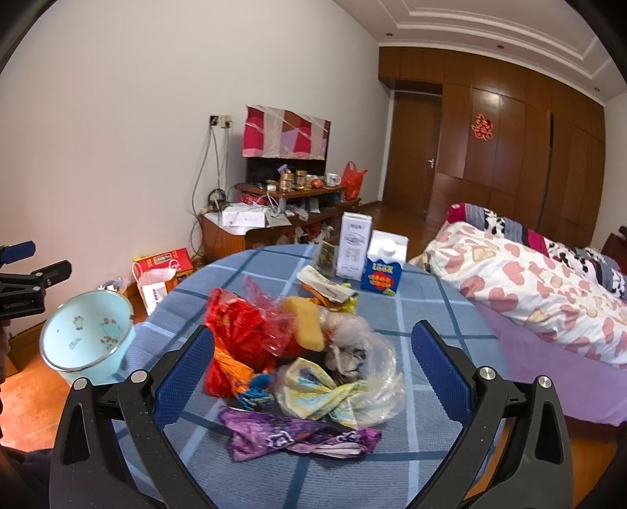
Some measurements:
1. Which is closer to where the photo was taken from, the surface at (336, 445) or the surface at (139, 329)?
surface at (336, 445)
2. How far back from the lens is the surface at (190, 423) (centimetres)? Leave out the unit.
18.1
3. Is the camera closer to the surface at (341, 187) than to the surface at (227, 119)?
no
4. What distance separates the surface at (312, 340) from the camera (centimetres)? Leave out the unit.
25.8
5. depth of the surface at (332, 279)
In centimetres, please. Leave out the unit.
49.3
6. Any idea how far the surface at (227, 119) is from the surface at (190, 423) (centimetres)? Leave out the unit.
171.7
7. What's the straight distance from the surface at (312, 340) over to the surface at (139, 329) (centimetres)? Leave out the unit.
26.1
